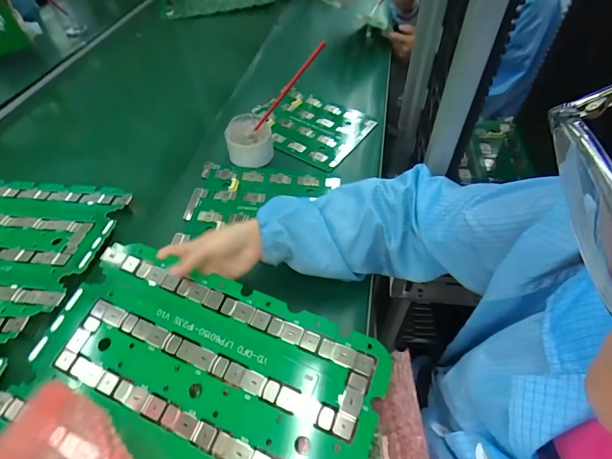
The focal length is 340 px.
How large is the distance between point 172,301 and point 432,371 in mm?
388

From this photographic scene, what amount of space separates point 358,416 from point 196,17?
5.227 ft

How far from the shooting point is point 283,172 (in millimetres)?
630

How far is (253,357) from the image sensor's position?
1.233 feet

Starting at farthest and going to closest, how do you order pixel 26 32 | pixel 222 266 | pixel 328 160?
pixel 26 32, pixel 328 160, pixel 222 266

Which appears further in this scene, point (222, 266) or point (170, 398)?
point (222, 266)

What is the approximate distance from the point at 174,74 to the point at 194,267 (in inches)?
46.47

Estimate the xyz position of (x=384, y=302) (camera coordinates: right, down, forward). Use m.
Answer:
(0.242, 0.224, 1.049)

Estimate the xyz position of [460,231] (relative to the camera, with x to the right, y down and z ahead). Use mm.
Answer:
(147, 1, 326)

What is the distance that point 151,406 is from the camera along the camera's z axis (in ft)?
1.180

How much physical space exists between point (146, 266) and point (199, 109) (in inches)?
48.34

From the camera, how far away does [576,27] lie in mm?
357

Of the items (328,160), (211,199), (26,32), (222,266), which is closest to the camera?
(222,266)

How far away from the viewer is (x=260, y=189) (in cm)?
61.0

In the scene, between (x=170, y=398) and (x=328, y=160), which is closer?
(x=170, y=398)

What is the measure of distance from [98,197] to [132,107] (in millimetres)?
1065

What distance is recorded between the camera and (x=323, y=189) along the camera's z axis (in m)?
0.599

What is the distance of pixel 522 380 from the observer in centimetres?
20.9

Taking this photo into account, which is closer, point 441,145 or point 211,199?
point 441,145

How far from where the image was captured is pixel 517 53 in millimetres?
338

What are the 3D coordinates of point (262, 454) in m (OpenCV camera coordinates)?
(-0.042, 0.218, 0.332)

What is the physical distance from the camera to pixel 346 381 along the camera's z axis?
1.175 ft

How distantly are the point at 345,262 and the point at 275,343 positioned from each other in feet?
0.412
